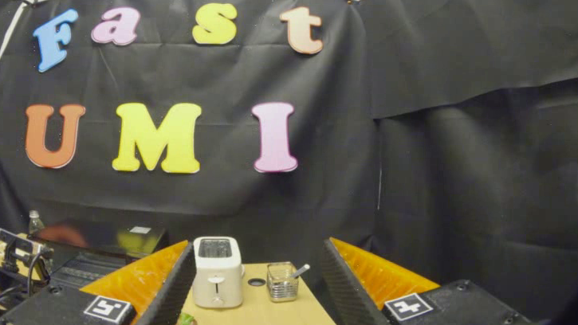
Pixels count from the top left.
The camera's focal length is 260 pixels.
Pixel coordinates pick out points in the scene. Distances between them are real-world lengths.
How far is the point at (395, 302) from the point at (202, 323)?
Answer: around 562 millimetres
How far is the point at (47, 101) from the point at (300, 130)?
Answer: around 1110 millimetres
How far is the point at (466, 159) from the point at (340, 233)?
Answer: around 616 millimetres
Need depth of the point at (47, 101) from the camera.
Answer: around 691 millimetres
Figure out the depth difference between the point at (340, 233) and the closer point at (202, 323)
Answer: around 603 millimetres
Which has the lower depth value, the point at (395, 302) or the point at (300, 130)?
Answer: the point at (395, 302)
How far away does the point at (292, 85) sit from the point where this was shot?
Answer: around 1012 millimetres
